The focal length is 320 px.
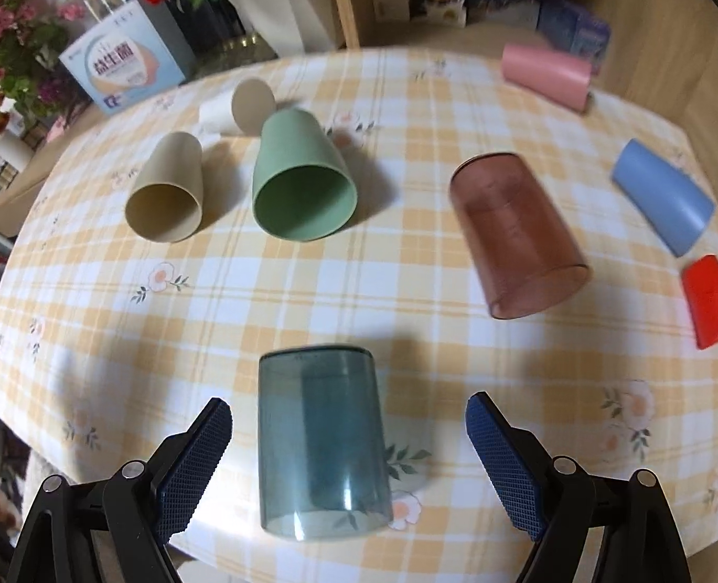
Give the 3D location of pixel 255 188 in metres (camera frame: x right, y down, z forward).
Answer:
(-0.067, -0.069, 0.199)

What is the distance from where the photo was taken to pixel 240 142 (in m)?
0.314

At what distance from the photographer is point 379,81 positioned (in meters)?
0.332

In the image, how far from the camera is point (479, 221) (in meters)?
0.181

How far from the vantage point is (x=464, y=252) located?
0.228 m

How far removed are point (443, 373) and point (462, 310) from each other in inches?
1.77

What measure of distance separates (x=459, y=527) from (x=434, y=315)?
142 mm

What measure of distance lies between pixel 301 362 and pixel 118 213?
339 mm

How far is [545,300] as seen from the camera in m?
0.195

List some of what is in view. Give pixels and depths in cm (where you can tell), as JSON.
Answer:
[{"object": "clear teal cup", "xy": [320, 441]}, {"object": "yellow checked tablecloth", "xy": [299, 294], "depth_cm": 23.1}]

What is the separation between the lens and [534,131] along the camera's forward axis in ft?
0.901

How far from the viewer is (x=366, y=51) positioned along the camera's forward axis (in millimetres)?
364

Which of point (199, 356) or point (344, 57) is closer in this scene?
point (199, 356)

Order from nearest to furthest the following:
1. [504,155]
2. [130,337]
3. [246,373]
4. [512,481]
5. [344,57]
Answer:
[512,481]
[504,155]
[246,373]
[130,337]
[344,57]

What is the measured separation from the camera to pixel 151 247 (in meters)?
0.274

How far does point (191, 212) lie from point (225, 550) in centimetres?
29.1

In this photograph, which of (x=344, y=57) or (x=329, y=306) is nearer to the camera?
(x=329, y=306)

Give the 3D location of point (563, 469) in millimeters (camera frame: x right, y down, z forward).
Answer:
(55, 46, 64)
